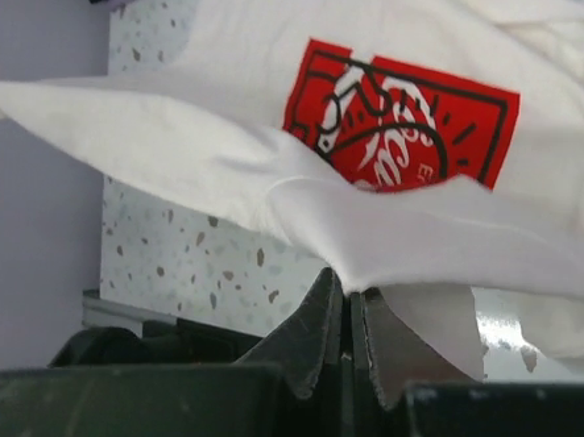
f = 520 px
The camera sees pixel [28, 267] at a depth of 82.6 centimeters.
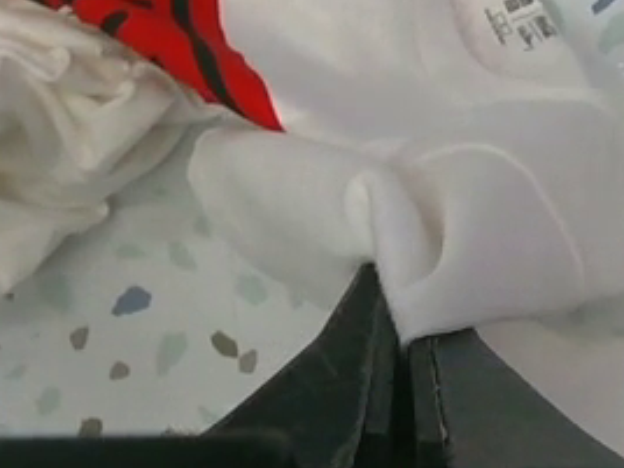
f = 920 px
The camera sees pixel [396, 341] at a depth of 11.4 centimeters.
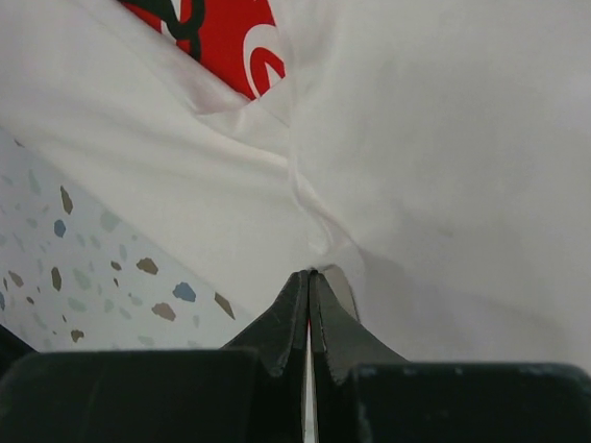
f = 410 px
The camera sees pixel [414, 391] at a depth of 3.1 centimeters.
